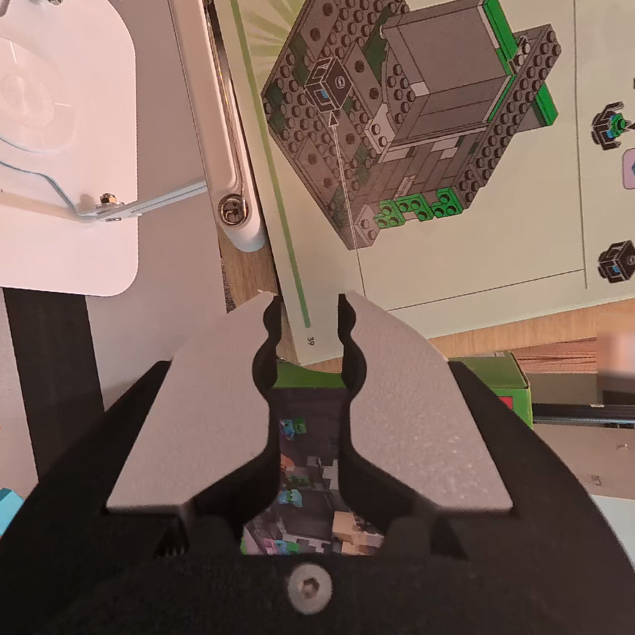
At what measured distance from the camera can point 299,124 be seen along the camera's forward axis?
0.459 feet

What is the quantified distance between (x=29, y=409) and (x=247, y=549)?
19.2cm

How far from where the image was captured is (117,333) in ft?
0.917

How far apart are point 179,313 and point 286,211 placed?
0.222m

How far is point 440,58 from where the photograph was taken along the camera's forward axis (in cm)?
13.7

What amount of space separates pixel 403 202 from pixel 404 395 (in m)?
0.089

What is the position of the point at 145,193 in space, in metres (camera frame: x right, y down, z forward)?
(-0.143, -0.102, 0.311)

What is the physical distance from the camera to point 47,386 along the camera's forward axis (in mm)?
234

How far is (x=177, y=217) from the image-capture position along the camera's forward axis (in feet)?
1.121

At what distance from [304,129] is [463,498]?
129 mm

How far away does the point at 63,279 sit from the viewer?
0.801ft

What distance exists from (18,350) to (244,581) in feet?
0.793

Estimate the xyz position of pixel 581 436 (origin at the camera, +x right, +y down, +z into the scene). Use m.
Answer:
(3.233, 1.466, 4.739)

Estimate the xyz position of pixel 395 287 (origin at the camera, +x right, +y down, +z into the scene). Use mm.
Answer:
(31, -12, 155)

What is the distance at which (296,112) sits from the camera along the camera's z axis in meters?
0.139

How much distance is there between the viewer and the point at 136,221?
0.971ft

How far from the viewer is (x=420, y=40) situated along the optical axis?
0.136m

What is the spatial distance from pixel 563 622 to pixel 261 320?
3.40 inches
